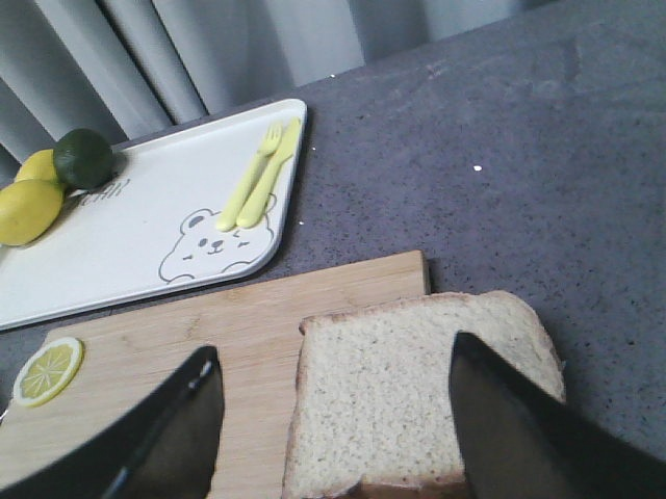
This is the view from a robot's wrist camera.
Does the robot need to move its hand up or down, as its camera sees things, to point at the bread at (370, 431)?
down
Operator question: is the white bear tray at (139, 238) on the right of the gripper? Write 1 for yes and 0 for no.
0
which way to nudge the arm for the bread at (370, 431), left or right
right
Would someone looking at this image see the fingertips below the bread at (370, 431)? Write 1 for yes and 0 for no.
0
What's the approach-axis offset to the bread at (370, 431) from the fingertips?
roughly 10.6cm
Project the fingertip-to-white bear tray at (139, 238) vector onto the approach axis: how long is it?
roughly 38.7cm
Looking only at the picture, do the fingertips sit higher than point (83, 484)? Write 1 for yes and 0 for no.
1
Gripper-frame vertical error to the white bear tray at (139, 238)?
down 11.2cm
